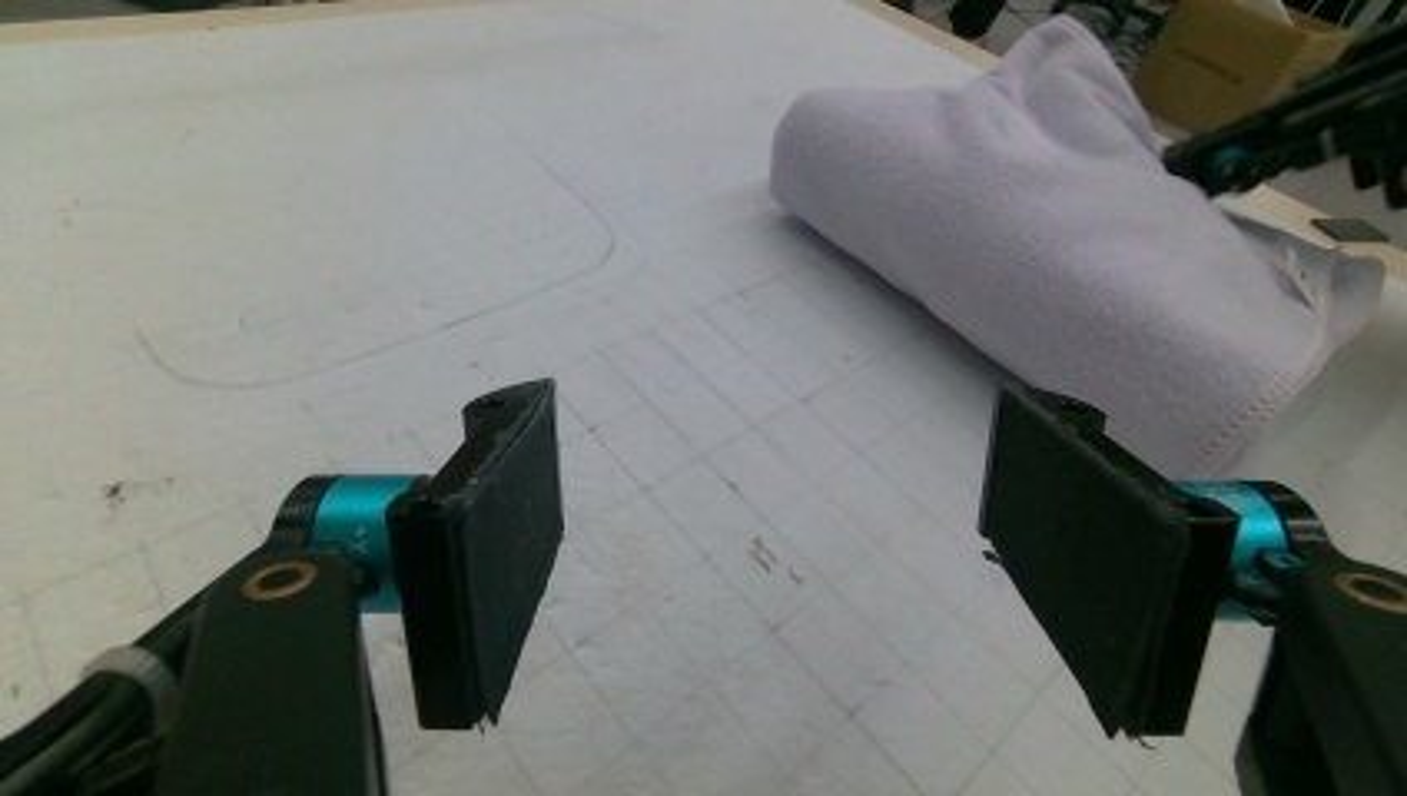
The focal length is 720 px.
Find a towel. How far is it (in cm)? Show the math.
Pixel: (1063, 233)
Opposite edges: (897, 90), (1305, 387)
Size in the image = √((1305 - 897)² + (387 - 90)²) = 505 px
Actual size ≈ 15.3 cm
Depth = focal length · actual size / size in the image = 720 · 15.3 / 505 = 21.8 cm
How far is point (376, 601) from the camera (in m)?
0.076
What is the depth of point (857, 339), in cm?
24.2
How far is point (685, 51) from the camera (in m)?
0.395
